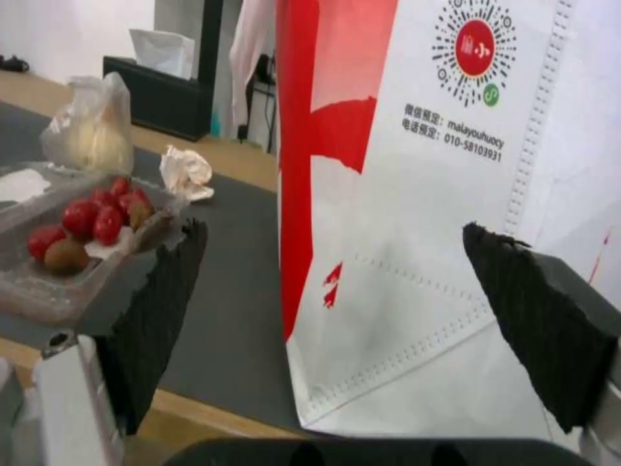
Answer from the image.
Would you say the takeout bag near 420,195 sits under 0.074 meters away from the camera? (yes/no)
no
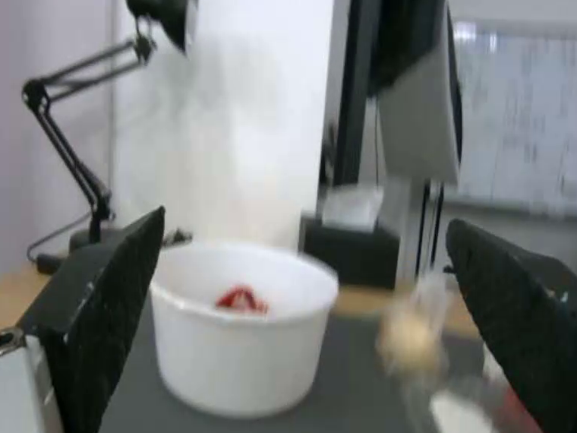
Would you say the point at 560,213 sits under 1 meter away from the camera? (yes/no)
no
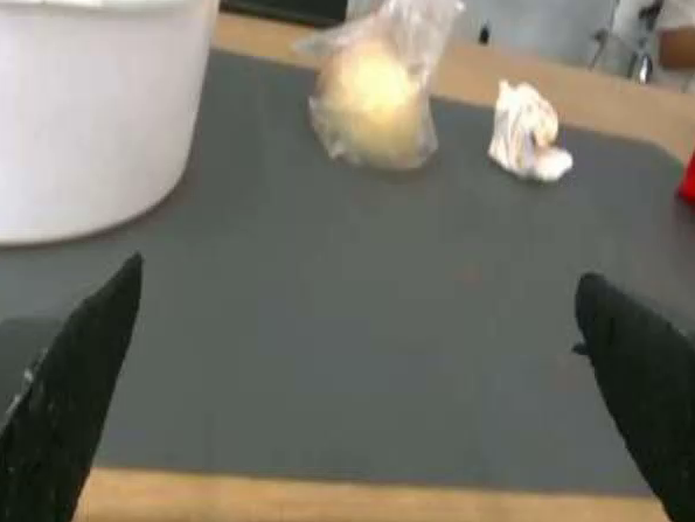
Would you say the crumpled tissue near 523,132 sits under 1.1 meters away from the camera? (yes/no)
yes
